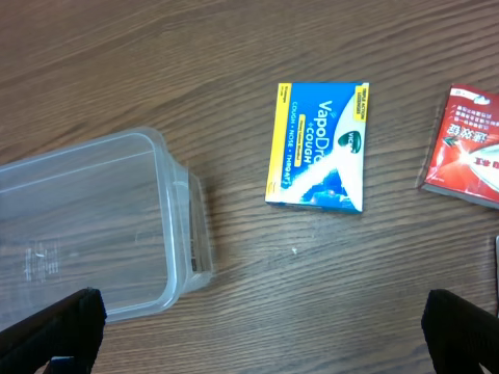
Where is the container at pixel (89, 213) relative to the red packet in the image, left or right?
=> left
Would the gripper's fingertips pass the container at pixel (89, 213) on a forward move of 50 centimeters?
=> yes
